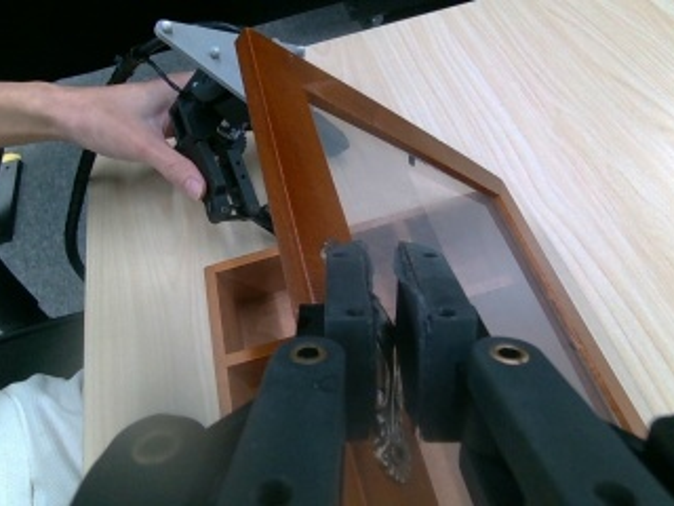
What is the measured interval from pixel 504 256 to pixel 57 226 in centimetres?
127.9

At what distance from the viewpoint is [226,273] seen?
290 millimetres

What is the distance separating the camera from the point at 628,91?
1.320ft

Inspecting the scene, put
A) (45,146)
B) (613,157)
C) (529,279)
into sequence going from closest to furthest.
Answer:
1. (529,279)
2. (613,157)
3. (45,146)

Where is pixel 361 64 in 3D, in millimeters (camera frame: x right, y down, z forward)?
(24, -190, 459)

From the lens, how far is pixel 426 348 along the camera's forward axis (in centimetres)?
7.8

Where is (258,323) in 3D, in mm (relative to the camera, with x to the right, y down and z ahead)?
(-55, 49, 322)

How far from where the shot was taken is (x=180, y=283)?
1.156 ft

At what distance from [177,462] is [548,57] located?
0.489 metres

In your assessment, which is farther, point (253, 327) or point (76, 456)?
point (76, 456)

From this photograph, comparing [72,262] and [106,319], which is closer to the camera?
[106,319]

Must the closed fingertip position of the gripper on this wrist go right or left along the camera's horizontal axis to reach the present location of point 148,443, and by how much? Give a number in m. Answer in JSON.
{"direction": "left", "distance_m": 0.033}

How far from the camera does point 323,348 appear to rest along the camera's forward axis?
0.071 meters

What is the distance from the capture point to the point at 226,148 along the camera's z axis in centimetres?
32.1

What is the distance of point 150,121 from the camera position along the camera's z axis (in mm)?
326

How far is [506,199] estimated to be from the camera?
0.317 metres

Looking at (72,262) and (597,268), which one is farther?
(72,262)

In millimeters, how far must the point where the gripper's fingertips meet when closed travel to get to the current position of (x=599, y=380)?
201

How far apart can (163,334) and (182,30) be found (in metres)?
0.202

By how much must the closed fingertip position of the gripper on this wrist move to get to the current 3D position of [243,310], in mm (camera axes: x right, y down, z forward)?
(-76, 35, 214)

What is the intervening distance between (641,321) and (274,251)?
0.803 ft

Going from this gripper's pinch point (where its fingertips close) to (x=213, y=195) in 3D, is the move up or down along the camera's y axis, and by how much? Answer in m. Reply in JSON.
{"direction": "up", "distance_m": 0.046}

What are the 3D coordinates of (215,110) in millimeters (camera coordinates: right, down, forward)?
(-81, -95, 307)

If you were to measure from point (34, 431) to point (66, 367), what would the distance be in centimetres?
11.4

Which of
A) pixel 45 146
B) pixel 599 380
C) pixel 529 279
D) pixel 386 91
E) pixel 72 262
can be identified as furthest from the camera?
pixel 45 146

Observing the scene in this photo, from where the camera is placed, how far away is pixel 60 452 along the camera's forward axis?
1.184 feet

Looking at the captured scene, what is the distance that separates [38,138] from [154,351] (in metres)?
0.181
